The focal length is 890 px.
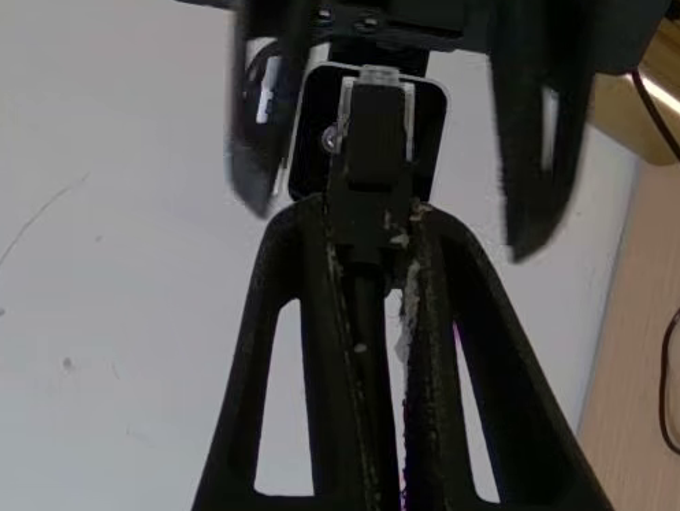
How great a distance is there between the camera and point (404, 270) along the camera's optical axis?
4.62 inches

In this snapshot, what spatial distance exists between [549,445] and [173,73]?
0.542 m

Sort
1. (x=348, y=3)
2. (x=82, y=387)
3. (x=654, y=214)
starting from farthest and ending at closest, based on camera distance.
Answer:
(x=654, y=214), (x=82, y=387), (x=348, y=3)

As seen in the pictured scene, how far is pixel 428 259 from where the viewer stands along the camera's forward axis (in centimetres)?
11.4

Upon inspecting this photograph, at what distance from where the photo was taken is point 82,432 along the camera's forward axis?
1.617ft

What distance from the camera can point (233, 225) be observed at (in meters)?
0.579

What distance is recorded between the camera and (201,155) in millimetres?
587

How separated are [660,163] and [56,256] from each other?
1.513ft

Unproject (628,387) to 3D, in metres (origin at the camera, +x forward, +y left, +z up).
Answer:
(0.623, -0.196, -0.090)

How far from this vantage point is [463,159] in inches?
26.97

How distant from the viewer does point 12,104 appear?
0.539 metres

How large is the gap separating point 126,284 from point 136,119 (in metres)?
0.112

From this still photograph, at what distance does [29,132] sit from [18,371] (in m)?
0.149

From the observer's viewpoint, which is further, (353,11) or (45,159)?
(45,159)

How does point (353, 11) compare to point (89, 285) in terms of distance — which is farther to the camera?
point (89, 285)

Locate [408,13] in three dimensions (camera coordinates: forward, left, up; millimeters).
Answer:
(205, -15, 55)

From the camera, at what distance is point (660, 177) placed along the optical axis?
71.6 cm

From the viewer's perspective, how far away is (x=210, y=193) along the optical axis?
0.580m

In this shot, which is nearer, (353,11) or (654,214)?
(353,11)

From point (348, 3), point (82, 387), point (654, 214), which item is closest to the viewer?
point (348, 3)

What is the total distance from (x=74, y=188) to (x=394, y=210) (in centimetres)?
45.0

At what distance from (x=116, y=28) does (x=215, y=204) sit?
0.449ft

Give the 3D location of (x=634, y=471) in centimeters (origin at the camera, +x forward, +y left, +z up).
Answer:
(57.6, -18.5, -13.7)
